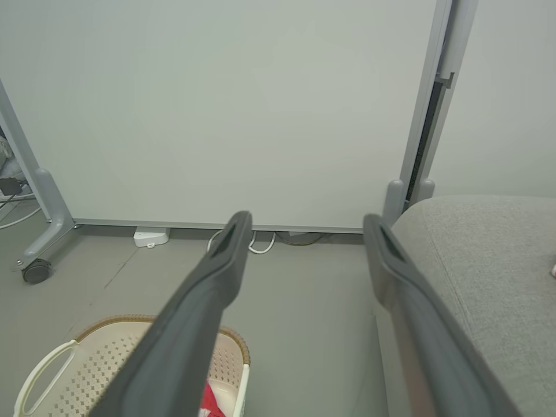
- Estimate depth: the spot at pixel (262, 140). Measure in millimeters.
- I'd say 678 mm.
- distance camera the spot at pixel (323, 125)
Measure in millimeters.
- Depth: 640 mm.
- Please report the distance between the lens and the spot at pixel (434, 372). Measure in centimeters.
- About 5.4 cm from the camera.
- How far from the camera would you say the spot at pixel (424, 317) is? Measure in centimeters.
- Estimated at 6.2 cm.
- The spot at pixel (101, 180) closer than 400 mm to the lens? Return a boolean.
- false
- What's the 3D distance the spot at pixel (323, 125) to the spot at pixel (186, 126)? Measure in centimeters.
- Estimated: 31.7 cm.
